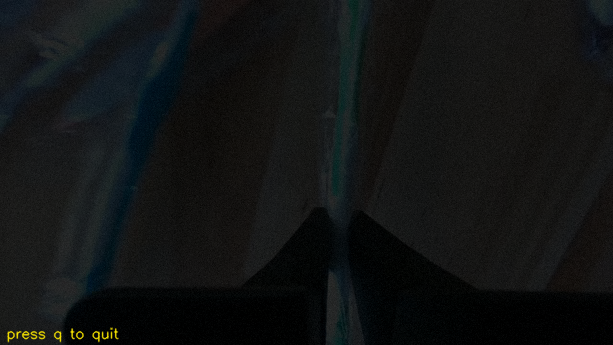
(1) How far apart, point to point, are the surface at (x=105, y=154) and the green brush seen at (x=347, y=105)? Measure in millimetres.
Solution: 97
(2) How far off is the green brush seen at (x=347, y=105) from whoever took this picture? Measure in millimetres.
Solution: 117
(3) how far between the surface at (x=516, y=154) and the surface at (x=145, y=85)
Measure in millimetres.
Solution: 144
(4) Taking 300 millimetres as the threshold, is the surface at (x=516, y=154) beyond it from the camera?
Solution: no
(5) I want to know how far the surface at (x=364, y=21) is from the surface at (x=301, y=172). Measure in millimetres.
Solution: 60
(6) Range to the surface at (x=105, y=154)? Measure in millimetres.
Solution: 122
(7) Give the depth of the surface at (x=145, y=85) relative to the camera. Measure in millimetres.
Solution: 113
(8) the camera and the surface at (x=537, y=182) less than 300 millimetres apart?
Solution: yes
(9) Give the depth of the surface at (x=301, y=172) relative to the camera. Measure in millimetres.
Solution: 125
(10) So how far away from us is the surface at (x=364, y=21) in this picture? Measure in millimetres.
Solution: 109
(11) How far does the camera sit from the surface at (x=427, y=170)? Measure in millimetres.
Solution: 123
